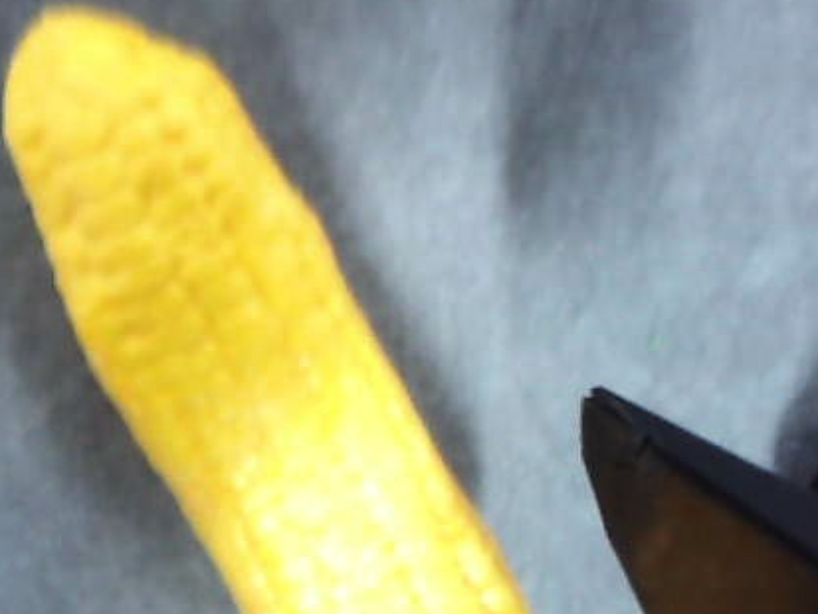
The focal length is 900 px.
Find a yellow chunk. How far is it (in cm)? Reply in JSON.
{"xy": [224, 337], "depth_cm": 12.8}
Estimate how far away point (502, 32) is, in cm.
16.1
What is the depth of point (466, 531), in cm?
14.3
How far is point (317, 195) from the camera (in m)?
0.161
